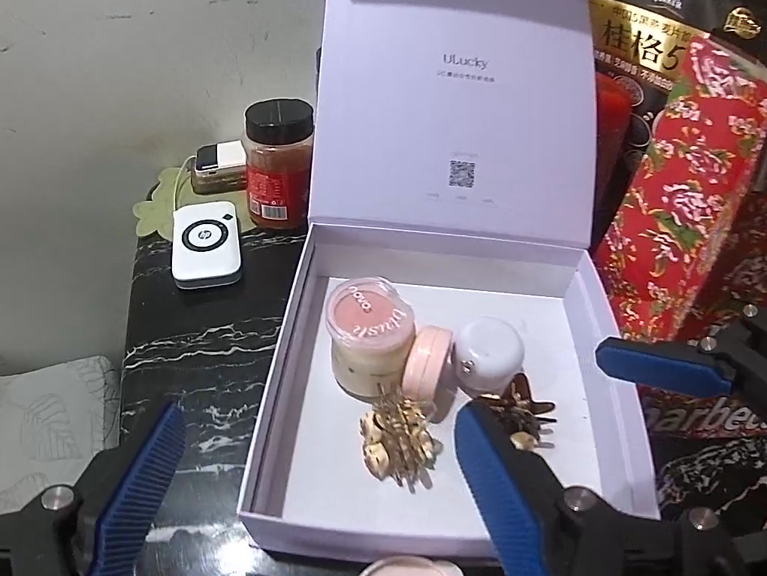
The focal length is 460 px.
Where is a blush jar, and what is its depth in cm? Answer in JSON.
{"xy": [370, 339], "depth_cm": 26.4}
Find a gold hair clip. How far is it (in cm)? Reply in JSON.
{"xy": [400, 448], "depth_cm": 25.2}
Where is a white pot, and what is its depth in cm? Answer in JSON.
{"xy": [490, 350], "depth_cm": 27.9}
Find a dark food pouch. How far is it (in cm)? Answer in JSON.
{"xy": [667, 23], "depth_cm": 28.8}
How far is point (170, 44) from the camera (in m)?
0.420
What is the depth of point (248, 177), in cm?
40.4
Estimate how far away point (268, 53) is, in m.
0.449
